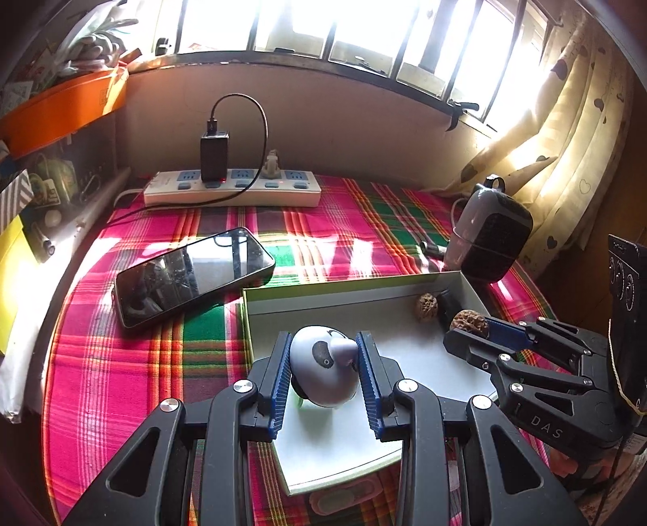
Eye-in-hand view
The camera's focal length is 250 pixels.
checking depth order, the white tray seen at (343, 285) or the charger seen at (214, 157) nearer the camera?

The white tray is nearer the lens.

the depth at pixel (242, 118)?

Estimated at 36.8 cm.

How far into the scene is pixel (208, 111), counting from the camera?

I'd say 34.0 cm.

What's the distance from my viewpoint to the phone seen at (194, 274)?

It's about 20.9 cm away.

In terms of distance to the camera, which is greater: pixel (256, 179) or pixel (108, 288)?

Pixel (256, 179) is farther.

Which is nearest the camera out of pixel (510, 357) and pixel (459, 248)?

That's pixel (510, 357).

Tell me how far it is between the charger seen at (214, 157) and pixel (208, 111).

That's roughly 16.5 cm.

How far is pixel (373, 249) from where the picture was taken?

It's 31.4 cm away.

